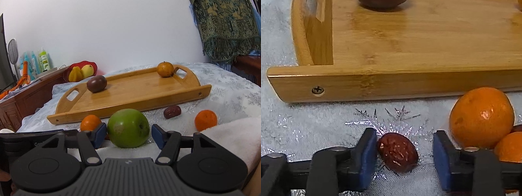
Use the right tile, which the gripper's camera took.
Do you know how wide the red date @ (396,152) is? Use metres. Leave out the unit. 0.019
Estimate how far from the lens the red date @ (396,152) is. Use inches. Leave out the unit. 5.9
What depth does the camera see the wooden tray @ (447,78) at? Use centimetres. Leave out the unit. 20.0
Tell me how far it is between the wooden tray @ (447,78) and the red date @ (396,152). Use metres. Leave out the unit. 0.071
